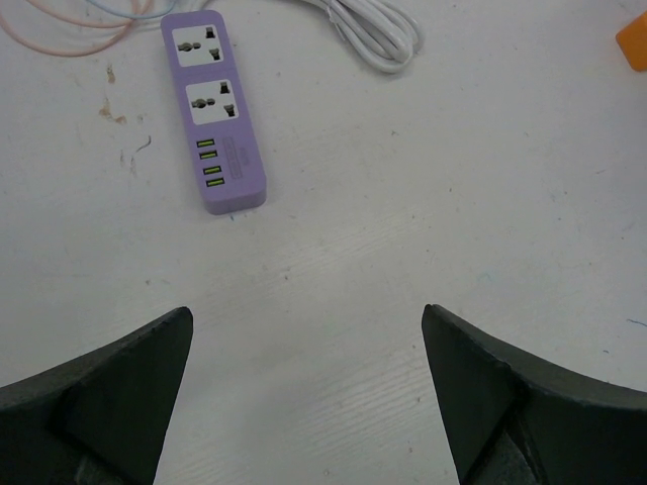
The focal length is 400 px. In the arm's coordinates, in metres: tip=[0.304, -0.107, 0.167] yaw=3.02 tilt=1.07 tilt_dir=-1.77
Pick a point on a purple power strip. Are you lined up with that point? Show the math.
Purple power strip: pixel (223, 147)
Where the gripper would land if it went straight down: (289, 323)
Gap right in the picture ~ -0.053 m
Gap up in the picture ~ 0.126 m
Picture right, in the arm's axes = (cos(yaw), sin(yaw)) = (cos(3.02), sin(3.02)) = (-0.993, 0.121)
Picture up, in the arm's axes = (-sin(yaw), cos(yaw)) = (-0.121, -0.993)
Move = gap right * picture right + gap up * picture up = -0.053 * (-0.993, 0.121) + 0.126 * (-0.121, -0.993) = (0.037, -0.132) m
New position = tip + move = (0.304, -0.107) + (0.037, -0.132) = (0.341, -0.239) m
Distance to move = sqrt(0.037**2 + (-0.132)**2) = 0.137 m
Lined up (within 0.02 m)? 0.137 >= 0.02, so no
